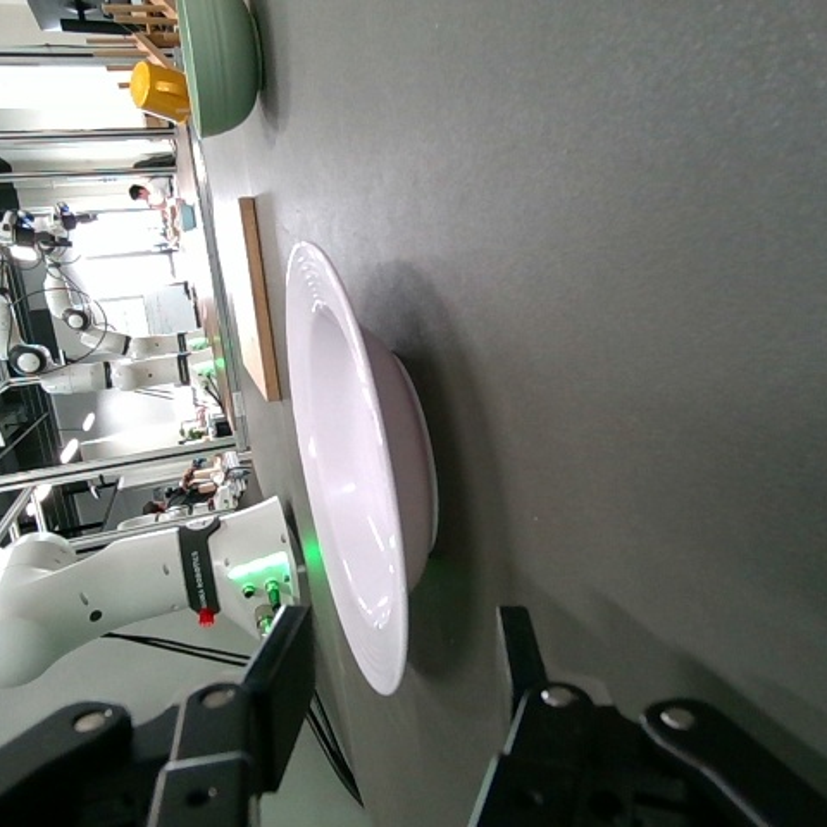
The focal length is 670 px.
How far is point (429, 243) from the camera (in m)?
0.254
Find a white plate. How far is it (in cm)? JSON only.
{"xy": [360, 503], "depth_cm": 38.6}
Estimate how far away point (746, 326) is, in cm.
11.8
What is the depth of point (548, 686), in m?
0.118
